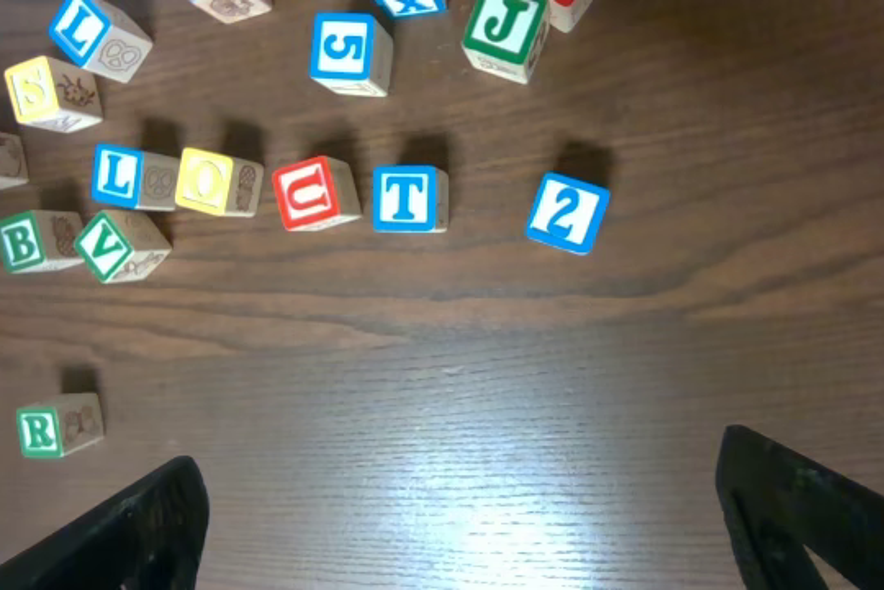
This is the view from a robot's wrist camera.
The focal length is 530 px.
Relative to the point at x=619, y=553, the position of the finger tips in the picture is higher.
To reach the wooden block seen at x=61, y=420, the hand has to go left.
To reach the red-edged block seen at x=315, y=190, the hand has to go left.
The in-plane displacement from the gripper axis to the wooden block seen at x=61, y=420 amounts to 226 millimetres left and 126 millimetres down.
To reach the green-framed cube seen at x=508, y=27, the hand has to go right.
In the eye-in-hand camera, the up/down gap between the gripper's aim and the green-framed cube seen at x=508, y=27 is 81 millimetres up.
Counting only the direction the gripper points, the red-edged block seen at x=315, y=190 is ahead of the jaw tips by 181 millimetres.
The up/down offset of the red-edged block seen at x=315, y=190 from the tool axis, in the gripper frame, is 9 millimetres up.
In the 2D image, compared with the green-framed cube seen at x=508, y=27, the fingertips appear lower.
